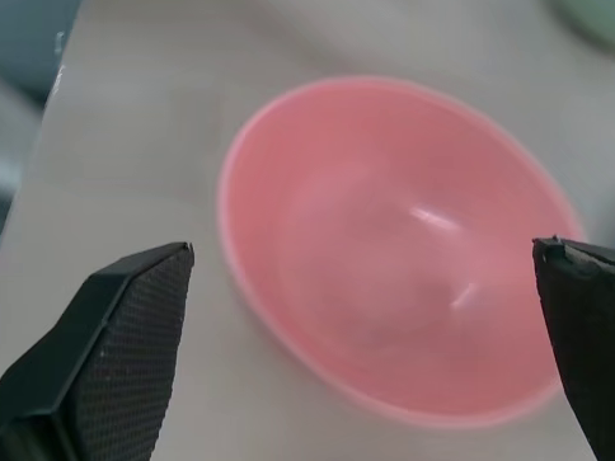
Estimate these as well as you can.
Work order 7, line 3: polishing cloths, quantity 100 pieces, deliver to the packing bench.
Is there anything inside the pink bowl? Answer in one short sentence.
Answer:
No, the pink bowl is empty.
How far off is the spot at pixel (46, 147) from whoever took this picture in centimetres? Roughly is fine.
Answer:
roughly 21 cm
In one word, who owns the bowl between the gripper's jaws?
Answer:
Unknown
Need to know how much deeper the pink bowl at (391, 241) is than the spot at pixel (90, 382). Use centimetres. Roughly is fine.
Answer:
roughly 16 cm
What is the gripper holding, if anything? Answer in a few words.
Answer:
Nothing, its jaws are open.
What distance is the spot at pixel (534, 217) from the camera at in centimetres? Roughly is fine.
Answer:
roughly 21 cm
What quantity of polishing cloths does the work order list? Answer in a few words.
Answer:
100 pieces
